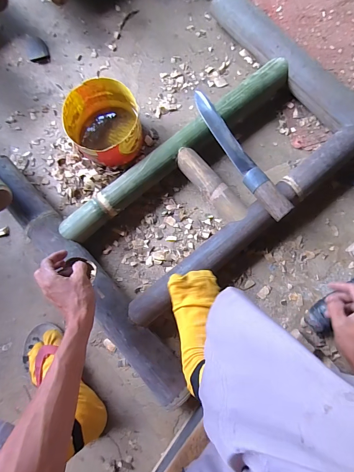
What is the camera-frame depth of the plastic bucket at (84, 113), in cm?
60.7
